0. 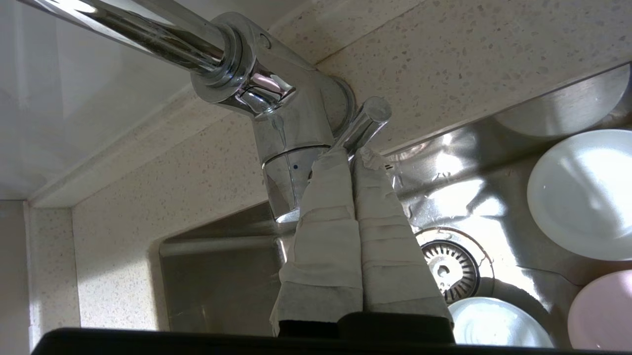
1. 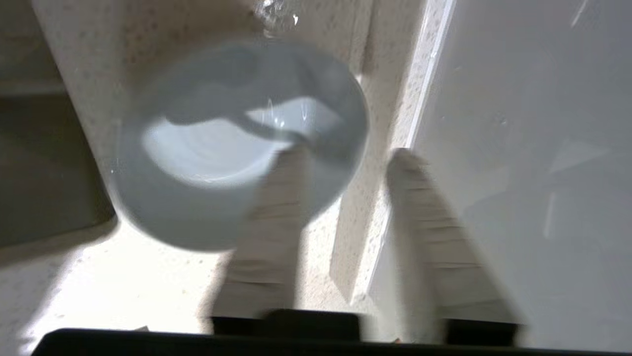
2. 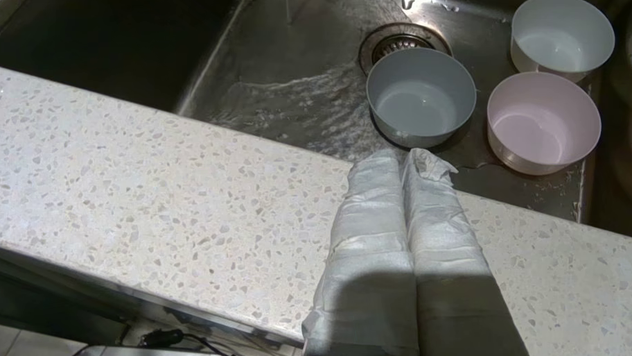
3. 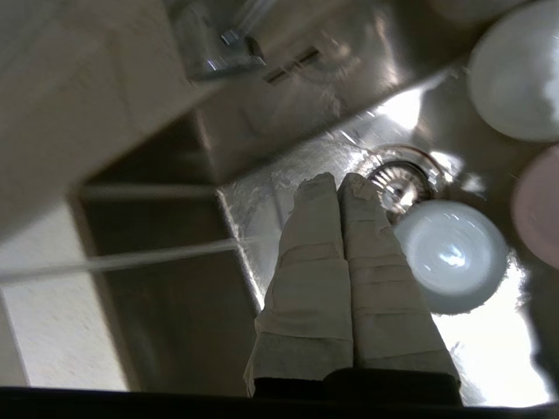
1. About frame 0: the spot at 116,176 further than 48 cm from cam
nope
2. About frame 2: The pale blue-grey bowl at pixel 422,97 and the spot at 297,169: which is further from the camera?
the pale blue-grey bowl at pixel 422,97
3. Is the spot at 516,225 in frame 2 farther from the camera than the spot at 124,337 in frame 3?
nope
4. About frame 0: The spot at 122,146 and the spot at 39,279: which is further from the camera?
the spot at 39,279
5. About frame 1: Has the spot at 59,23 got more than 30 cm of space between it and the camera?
nope
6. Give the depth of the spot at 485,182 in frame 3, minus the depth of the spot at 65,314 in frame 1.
19.4 cm
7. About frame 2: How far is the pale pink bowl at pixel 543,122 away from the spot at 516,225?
34.2 cm
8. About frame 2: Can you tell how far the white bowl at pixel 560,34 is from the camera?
55.5 cm
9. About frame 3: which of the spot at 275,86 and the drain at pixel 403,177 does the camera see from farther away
the drain at pixel 403,177
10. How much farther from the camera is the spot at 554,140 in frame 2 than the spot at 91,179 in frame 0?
12.5 cm
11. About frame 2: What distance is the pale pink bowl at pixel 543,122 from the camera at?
51.1 cm
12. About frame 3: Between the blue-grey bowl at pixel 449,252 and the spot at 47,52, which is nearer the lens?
the spot at 47,52
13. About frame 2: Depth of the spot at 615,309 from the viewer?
20.5 cm
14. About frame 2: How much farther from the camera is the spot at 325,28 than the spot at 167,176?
35.0 cm
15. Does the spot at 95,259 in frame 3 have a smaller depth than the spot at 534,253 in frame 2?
nope
